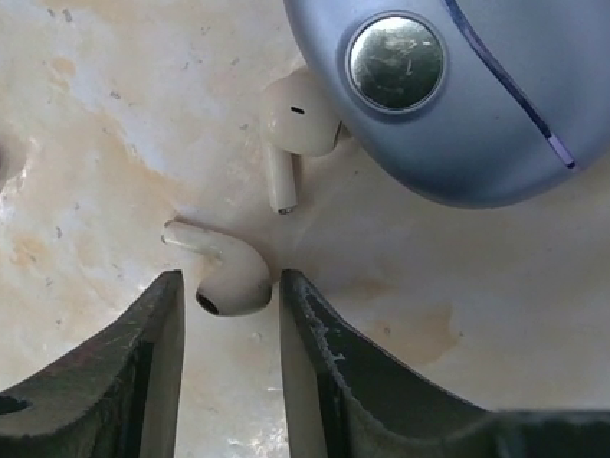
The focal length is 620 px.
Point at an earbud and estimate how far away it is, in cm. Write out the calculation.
Location: (233, 290)
Edges: (201, 228), (248, 312)
Size in the image = √((248 − 201)² + (312 − 228)²) = 96 px
True size ≈ 2.4 cm
Distance from the camera = focal length × true size / size in the image = 620 × 2.4 / 96 = 15.5 cm
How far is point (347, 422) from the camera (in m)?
0.07
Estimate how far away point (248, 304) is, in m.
0.15
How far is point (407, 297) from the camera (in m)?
0.14
